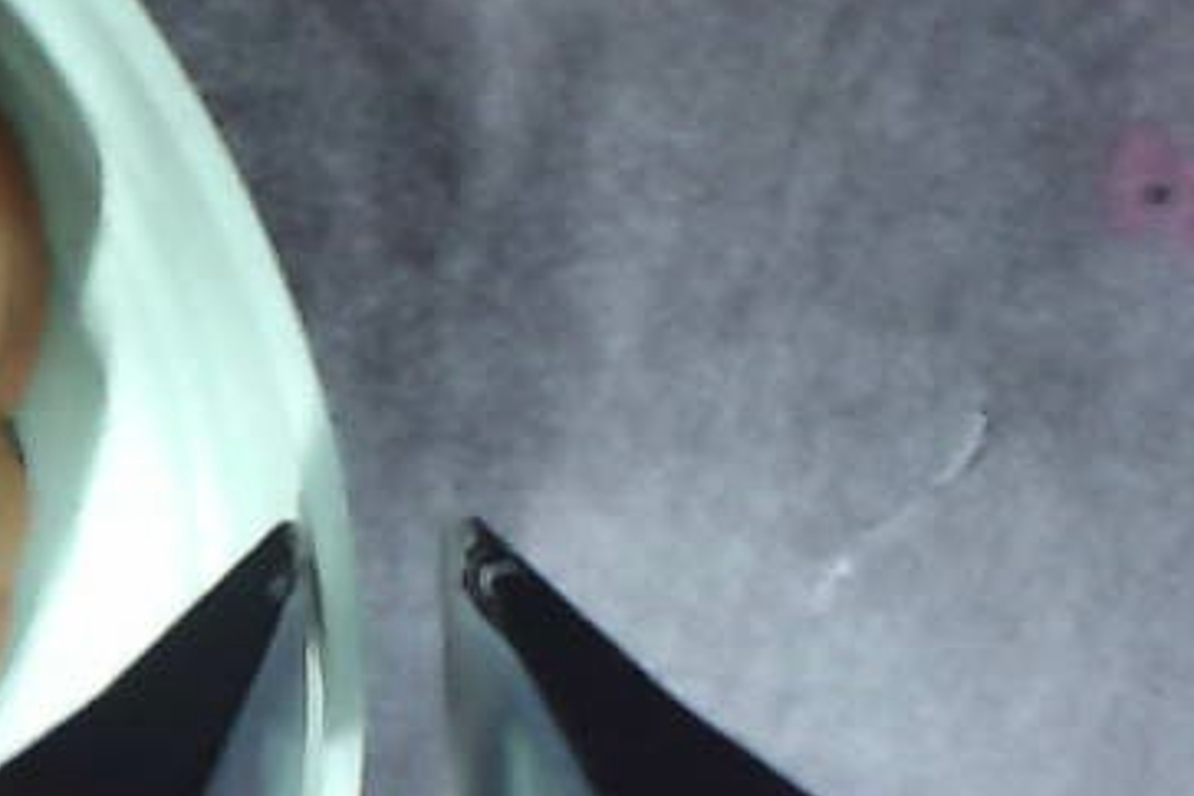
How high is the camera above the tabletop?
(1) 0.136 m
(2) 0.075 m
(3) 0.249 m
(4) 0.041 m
1
